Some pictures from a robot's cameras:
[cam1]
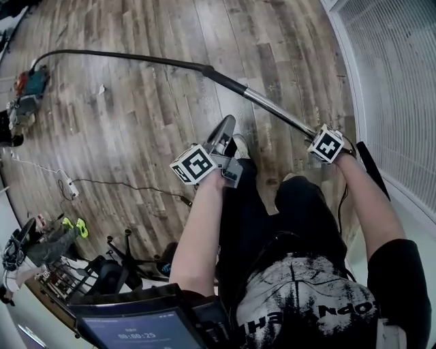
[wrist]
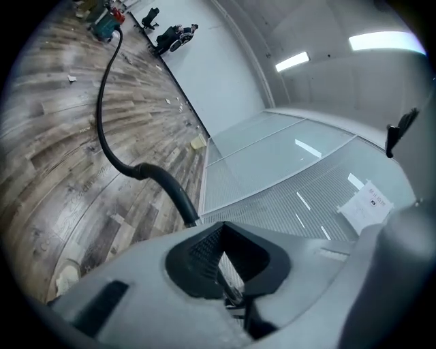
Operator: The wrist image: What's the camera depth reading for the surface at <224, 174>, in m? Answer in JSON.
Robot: {"estimate_m": 1.55}
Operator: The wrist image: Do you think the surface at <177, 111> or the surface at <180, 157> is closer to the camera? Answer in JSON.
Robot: {"estimate": "surface at <180, 157>"}
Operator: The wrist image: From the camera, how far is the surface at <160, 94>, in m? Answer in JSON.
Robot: {"estimate_m": 1.45}
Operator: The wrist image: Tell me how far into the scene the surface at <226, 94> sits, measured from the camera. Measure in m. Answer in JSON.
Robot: {"estimate_m": 3.04}
